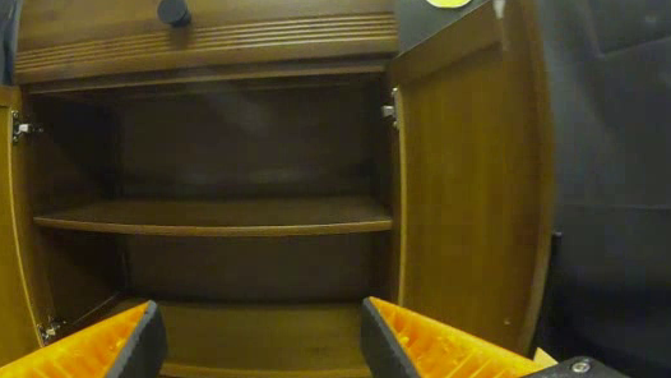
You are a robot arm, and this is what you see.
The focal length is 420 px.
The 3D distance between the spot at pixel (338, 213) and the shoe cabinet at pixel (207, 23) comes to 0.355 meters.
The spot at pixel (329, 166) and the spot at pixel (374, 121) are 0.194 meters apart.
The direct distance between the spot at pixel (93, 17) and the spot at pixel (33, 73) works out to 0.129 meters.
